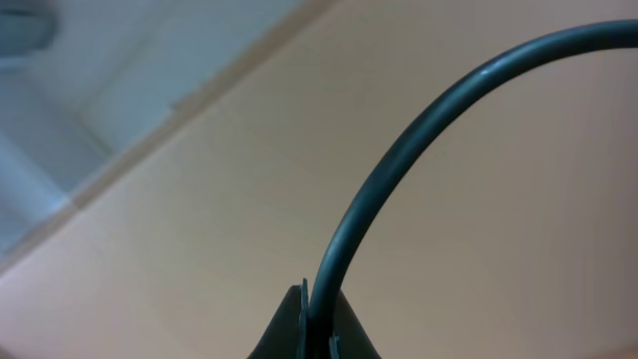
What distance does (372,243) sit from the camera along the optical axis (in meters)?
0.568

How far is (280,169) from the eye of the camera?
0.559m

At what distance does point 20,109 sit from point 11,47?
10.3cm

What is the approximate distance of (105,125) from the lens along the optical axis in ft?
1.899

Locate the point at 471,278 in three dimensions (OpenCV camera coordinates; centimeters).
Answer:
(25.8, 16.6, 56.9)

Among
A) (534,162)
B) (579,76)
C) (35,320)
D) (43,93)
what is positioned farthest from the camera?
(35,320)

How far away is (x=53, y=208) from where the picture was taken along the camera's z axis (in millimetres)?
635

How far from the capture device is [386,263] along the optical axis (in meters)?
0.579

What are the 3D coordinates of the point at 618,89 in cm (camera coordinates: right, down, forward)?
(39.4, -11.8, 44.2)

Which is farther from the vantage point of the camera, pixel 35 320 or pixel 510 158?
pixel 35 320

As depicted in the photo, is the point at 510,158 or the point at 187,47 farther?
the point at 187,47

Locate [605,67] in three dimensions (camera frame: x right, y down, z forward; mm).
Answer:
(372, -146, 437)

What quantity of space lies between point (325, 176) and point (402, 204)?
5.13 inches

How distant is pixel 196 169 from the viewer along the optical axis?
1.895 feet

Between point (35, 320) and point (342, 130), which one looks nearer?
point (342, 130)

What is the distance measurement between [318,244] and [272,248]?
8.4 centimetres

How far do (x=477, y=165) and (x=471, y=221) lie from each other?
0.093m

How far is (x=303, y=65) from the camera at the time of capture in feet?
1.657

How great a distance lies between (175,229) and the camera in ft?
2.023

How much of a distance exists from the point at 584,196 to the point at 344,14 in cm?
44.0

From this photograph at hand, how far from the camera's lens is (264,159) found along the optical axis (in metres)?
0.557

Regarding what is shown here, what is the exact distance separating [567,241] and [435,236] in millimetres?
201

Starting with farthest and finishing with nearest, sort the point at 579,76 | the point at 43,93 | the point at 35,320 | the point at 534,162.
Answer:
the point at 35,320 > the point at 43,93 > the point at 534,162 > the point at 579,76
